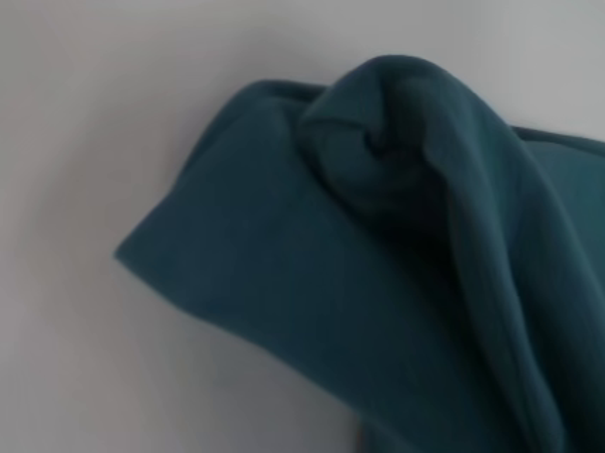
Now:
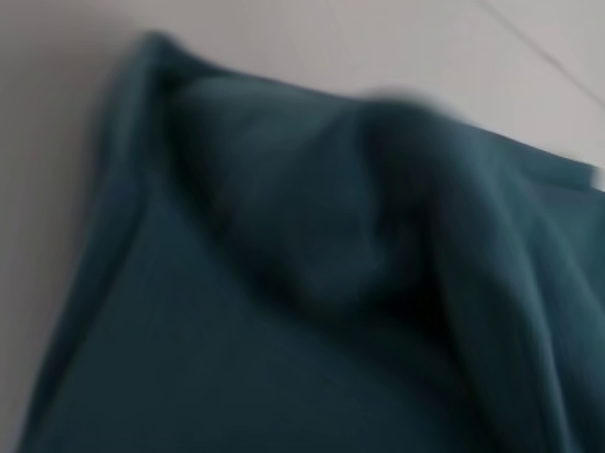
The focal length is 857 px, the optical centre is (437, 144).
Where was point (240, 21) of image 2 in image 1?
[495, 74]
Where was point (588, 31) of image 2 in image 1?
out of view
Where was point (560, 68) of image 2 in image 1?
out of view
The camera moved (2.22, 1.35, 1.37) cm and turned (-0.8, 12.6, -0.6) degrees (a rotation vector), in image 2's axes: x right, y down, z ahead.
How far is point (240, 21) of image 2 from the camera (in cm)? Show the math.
Same point in image 1: (495, 74)
Lens distortion: small
With the camera's turn undone = (495, 74) rotated by (0.8, -12.6, 0.6) degrees = (306, 61)
Parallax in x = 306 - 240 = 66 px
Pixels from centre = 306 - 437 = -131 px
Depth = (focal length × move right - pixels from centre × move ahead) / parallax = (857 × 2.22 - (-131) × 1.37) / 66 = (1902.54 - (-179.47)) / 66 = 2082.01 / 66 = 31.5 cm
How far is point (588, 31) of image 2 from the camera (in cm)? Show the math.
Same point in image 1: out of view, so can't triangulate
Depth by eye ≈ 61.2 cm
